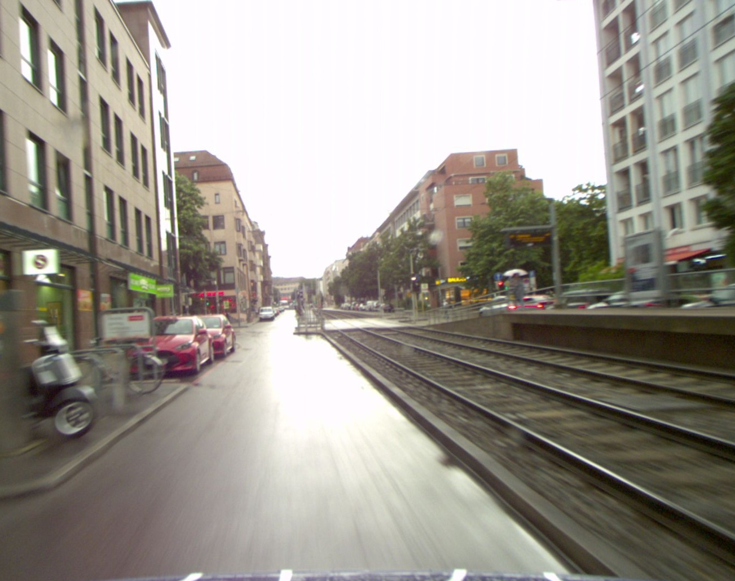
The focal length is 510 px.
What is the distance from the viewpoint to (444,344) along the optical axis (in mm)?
19434

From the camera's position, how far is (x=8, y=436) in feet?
15.9

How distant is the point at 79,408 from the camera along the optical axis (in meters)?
5.58

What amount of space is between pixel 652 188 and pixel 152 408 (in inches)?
1199

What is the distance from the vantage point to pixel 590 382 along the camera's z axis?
33.7 ft

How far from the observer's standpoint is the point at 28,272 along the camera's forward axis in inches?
445

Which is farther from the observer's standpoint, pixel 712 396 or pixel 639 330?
pixel 639 330

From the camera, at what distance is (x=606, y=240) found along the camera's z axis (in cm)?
4173

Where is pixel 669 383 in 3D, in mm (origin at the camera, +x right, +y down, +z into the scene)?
(5154, 1665, 9964)

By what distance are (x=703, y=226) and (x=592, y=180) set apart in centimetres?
1507

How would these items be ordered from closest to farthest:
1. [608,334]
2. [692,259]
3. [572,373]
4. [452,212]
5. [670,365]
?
[572,373]
[670,365]
[608,334]
[692,259]
[452,212]

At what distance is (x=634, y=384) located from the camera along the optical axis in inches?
366

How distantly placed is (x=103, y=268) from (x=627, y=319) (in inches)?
611

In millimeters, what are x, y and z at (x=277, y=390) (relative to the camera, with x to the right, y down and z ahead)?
(-1903, 2028, 10131)

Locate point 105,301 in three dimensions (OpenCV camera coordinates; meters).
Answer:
(-9.14, 0.38, 16.46)

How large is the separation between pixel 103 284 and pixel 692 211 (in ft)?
91.1

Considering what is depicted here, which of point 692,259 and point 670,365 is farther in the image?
point 692,259

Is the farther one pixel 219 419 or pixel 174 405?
pixel 174 405

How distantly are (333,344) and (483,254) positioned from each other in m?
37.2

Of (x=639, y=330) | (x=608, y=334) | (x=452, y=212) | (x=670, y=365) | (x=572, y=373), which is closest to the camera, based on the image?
(x=572, y=373)

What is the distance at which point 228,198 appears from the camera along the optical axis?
6203cm

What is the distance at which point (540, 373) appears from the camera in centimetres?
1162

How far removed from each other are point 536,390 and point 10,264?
37.5 feet
